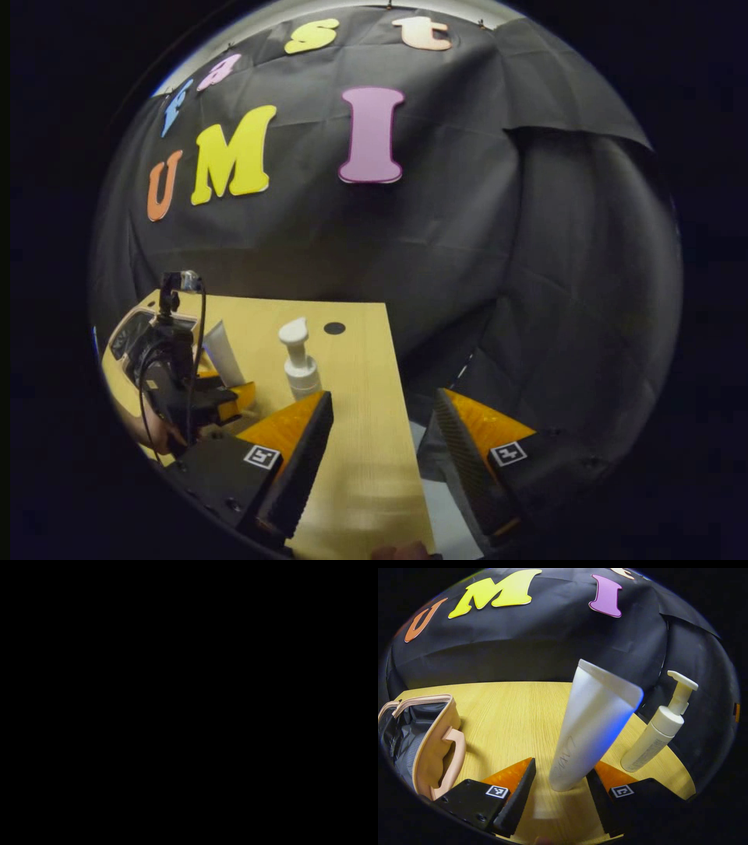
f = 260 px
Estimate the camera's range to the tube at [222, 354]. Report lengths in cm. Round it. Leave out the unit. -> 31
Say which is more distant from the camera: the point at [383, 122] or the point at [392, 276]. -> point at [392, 276]
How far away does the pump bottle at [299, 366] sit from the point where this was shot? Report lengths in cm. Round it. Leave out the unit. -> 32
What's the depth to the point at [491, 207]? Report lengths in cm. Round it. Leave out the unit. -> 71
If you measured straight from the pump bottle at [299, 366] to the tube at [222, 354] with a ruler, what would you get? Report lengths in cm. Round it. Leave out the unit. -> 12
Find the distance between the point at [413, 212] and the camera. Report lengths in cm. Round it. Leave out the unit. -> 72
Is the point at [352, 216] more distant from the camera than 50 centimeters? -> Yes
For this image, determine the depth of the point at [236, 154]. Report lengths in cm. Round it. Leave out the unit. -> 63
